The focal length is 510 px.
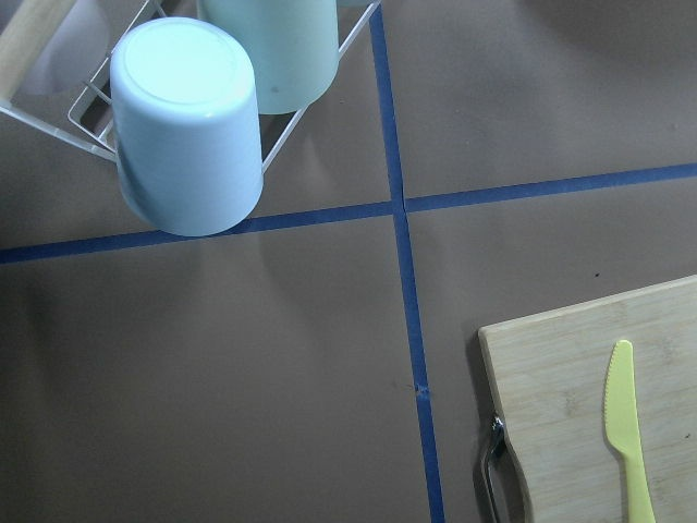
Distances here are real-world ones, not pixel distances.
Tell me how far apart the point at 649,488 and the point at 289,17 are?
15.04 inches

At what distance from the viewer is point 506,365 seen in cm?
35.3

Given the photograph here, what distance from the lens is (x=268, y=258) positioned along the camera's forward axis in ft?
1.185

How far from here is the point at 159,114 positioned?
199mm

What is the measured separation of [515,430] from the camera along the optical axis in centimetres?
35.4

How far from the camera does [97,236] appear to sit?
1.176 feet

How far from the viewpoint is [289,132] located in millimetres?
360

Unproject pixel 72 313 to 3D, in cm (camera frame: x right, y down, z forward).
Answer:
(-19.5, 3.4, 35.8)

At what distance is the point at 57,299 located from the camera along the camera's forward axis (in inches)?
14.07

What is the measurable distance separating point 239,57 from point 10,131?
24.3cm

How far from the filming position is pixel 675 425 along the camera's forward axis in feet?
1.165

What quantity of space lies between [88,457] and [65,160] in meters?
0.211

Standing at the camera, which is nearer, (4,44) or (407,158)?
(4,44)

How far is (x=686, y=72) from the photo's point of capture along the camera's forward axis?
36.6 centimetres

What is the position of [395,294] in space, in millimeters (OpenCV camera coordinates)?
(34, 22, 363)

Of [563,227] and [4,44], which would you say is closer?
[4,44]

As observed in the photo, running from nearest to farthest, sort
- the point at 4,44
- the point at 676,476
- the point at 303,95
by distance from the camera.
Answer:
the point at 4,44 < the point at 303,95 < the point at 676,476

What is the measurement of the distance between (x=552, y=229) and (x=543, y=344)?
0.083m

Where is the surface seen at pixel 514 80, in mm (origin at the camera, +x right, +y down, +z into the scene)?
(119, -133, 364)

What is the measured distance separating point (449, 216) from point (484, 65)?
0.111 metres

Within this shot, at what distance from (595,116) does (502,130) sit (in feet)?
0.224

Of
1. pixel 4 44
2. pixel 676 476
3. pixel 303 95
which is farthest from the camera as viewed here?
pixel 676 476
